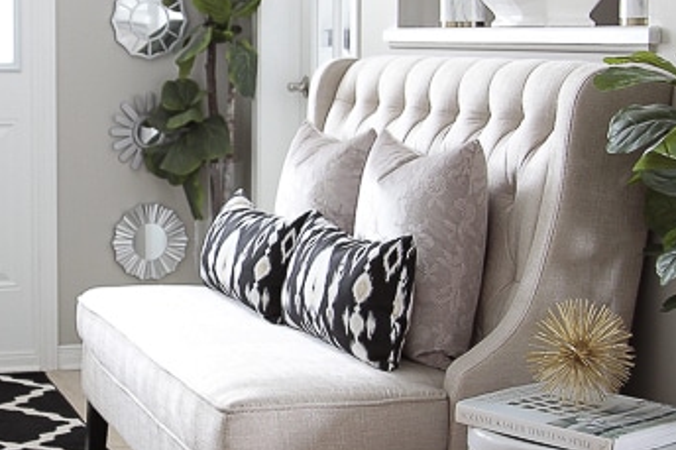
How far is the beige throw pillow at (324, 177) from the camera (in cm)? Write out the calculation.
Edges: (371, 130), (346, 232)
True size ≈ 23.2 cm
Size in the image = √((371 - 346)² + (232 - 130)²) = 105 px
Focal length ≈ 1660 px
Depth = focal length × true size / size in the image = 1660 × 23.2 / 105 = 366.8 cm
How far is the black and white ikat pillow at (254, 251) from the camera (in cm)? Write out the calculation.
Edges: (300, 215), (273, 323)
True size ≈ 25.0 cm
Size in the image = √((300 - 273)² + (323 - 215)²) = 111 px
Depth = focal length × true size / size in the image = 1660 × 25.0 / 111 = 373.9 cm
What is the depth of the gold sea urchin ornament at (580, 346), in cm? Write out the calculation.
Edges: (528, 357), (633, 357)
True size ≈ 17.3 cm
Size in the image = 633 - 528 = 105 px
Depth = focal length × true size / size in the image = 1660 × 17.3 / 105 = 273.5 cm
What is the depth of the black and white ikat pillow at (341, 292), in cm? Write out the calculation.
Edges: (408, 236), (378, 370)
True size ≈ 26.1 cm
Size in the image = √((408 - 378)² + (370 - 236)²) = 137 px
Depth = focal length × true size / size in the image = 1660 × 26.1 / 137 = 316.2 cm
